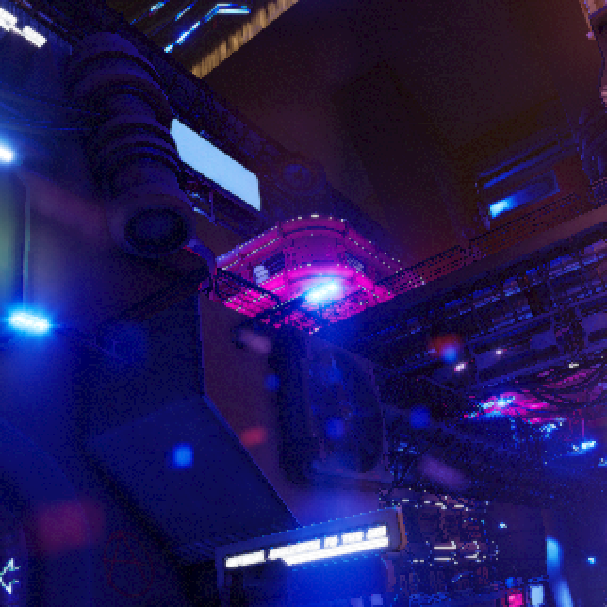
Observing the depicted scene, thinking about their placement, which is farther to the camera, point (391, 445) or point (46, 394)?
point (391, 445)

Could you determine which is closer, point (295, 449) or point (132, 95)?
point (295, 449)

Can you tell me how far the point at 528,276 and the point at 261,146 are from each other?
38.1 meters

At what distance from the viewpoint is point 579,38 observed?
70770 mm

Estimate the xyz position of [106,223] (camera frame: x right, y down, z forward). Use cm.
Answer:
(-635, -241, 2068)

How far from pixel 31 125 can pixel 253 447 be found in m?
11.4

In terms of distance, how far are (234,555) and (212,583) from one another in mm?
3654

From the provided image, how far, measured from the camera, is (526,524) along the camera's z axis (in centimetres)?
5555

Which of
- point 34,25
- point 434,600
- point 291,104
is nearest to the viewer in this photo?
point 434,600

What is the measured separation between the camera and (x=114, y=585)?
15764 mm

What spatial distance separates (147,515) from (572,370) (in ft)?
64.8

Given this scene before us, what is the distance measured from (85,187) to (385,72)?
6768cm

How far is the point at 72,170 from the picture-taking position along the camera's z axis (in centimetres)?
2031

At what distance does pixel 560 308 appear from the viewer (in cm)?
2619

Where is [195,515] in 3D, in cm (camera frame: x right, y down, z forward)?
(-304, 604, 1645)

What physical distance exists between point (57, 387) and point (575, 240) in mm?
20976

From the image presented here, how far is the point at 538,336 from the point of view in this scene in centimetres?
2651

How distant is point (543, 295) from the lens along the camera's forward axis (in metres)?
27.2

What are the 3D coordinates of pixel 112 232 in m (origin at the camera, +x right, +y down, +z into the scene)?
(-5.73, -1.96, 19.16)

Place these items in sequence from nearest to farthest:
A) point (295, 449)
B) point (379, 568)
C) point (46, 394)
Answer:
point (379, 568) → point (295, 449) → point (46, 394)

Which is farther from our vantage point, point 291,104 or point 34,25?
point 291,104

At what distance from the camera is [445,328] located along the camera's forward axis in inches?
1170

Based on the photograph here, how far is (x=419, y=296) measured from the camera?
28809 mm
